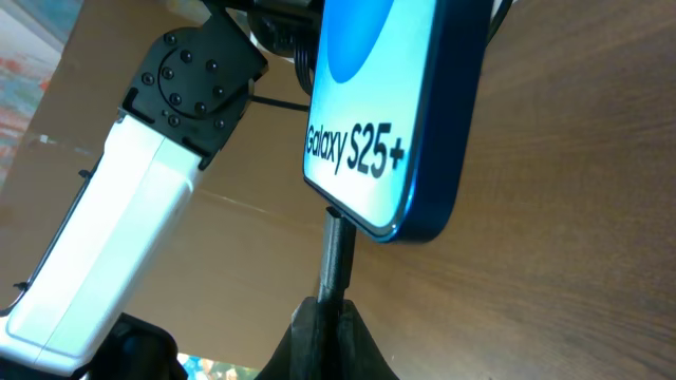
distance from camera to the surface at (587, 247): 28.3 centimetres
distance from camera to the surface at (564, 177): 32.6 centimetres
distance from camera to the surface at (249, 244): 91.5 centimetres
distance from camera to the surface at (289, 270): 94.0 centimetres
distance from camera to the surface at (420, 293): 48.0 centimetres
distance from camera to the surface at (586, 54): 34.9 centimetres
